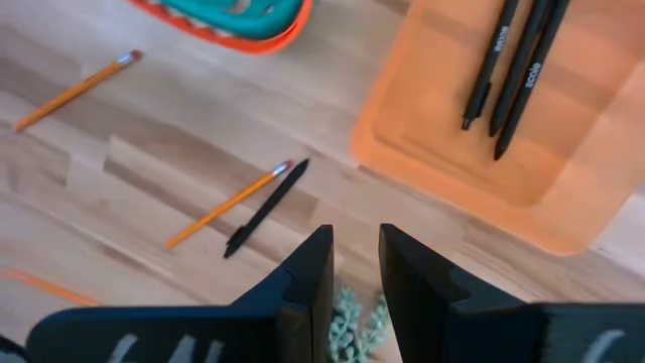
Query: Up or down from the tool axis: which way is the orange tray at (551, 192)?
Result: Down.
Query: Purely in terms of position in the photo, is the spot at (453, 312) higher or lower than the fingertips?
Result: Lower.
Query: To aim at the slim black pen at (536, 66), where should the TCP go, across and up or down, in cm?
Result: 15.2 centimetres right, 5.2 centimetres up.
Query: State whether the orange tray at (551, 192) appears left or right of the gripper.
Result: Right.
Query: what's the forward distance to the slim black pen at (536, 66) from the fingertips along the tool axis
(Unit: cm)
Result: Roughly 17.4 centimetres.
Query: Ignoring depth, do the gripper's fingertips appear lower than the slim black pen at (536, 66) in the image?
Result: Yes.
